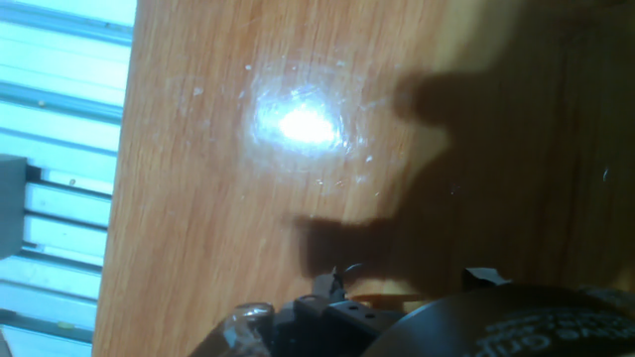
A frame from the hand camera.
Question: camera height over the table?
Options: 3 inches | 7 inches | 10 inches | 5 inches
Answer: 10 inches

